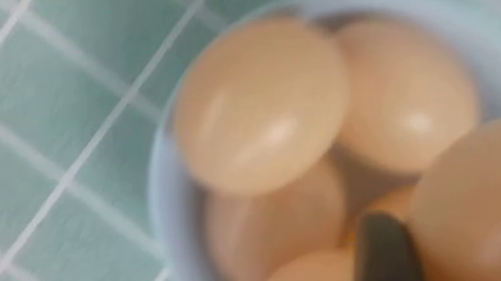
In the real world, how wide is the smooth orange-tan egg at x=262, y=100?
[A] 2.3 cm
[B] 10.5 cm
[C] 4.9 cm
[C]
